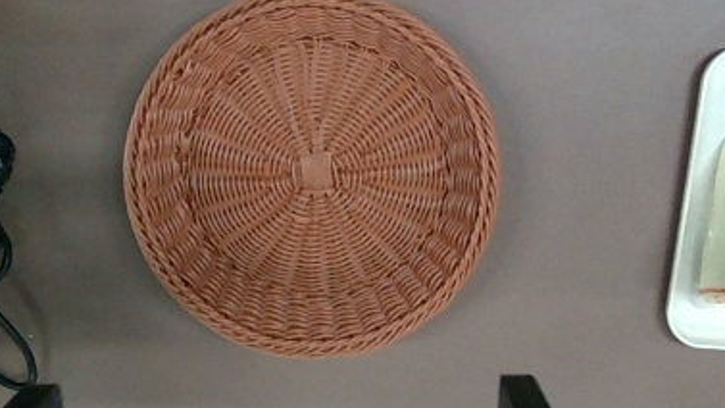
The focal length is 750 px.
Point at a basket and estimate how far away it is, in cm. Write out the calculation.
Position in the image: (316, 166)
Endpoints: (124, 173), (499, 173)
Size in the image = 499 - 124 = 375 px
Real size ≈ 29.1 cm
Distance from the camera = focal length * real size / size in the image = 750 * 29.1 / 375 = 58.2 cm
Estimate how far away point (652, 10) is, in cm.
61.6
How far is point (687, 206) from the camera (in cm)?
63.9
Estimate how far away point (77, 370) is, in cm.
66.3
